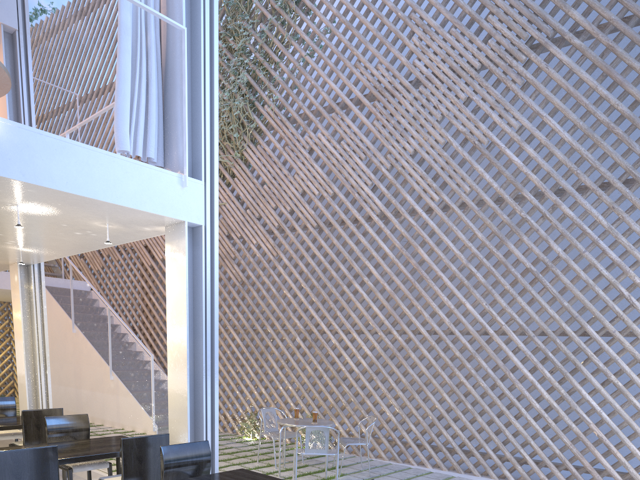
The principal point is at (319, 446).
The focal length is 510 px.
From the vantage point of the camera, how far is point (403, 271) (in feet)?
11.2

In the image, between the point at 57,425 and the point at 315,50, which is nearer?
the point at 57,425

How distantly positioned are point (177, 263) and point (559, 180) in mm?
2146

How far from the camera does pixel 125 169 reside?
5.94 ft

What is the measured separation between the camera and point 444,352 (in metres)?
3.38

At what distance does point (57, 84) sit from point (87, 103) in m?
0.65

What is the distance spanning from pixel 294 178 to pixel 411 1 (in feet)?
4.11

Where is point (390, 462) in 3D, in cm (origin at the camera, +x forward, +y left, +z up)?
(364, -50, -11)

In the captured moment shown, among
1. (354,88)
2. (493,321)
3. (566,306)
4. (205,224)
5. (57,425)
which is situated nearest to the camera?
(205,224)

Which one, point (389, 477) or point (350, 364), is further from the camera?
point (350, 364)

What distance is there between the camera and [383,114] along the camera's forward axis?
11.0 feet

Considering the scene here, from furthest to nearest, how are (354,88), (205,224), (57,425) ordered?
(354,88)
(57,425)
(205,224)

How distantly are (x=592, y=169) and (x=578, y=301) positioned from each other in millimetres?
1226

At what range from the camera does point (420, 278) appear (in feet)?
11.2

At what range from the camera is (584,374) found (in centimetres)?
286

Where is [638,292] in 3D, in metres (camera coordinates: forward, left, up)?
(3.57, -2.21, 1.07)

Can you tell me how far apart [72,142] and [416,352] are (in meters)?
3.56

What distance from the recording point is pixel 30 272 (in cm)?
331

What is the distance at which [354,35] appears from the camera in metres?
3.48

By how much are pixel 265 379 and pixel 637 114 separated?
318 cm

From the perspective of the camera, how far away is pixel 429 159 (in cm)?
322

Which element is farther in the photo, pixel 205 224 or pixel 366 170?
pixel 366 170

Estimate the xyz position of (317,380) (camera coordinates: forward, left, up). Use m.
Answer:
(3.94, 0.02, 0.50)
